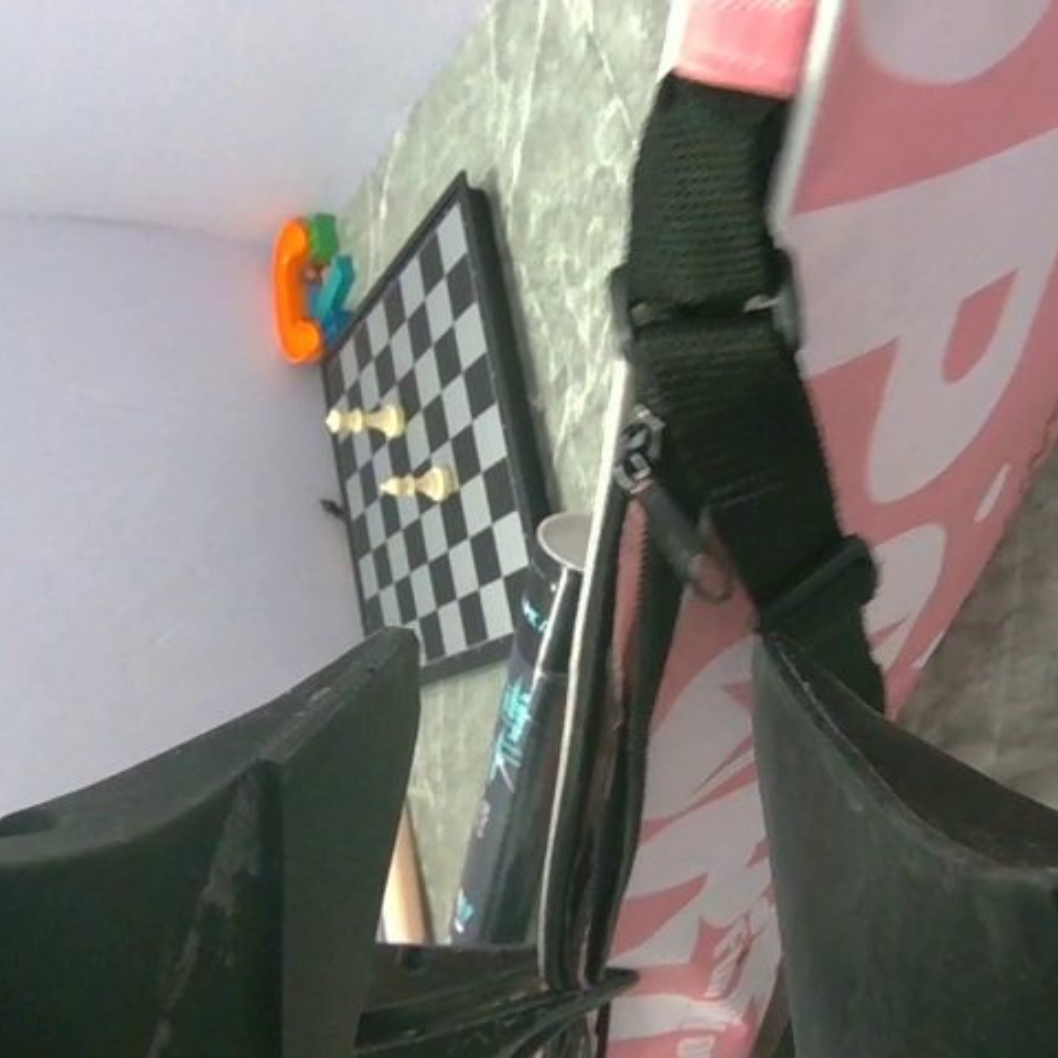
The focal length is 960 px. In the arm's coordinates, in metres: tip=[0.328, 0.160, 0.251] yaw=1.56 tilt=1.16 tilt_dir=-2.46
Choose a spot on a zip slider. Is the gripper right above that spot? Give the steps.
Zip slider: at (695, 560)
Going straight down, the gripper lands at: (648, 635)
Error right in the picture ≈ 0.016 m
Error up in the picture ≈ 0.014 m
Picture right, in the arm's axes = (cos(yaw), sin(yaw)) = (cos(1.56), sin(1.56)) = (0.011, 1.000)
Picture up, in the arm's axes = (-sin(yaw), cos(yaw)) = (-1.000, 0.011)
Move = error right · picture right + error up · picture up = 0.016 · (0.011, 1.000) + 0.014 · (-1.000, 0.011) = (-0.014, 0.016) m
Target = tip + move = (0.328, 0.160) + (-0.014, 0.016) = (0.314, 0.176) m
Length of the move = √((-0.014)² + 0.016²) = 0.021 m
Lined up (within 0.02 m)? 0.021 ≥ 0.02, so no
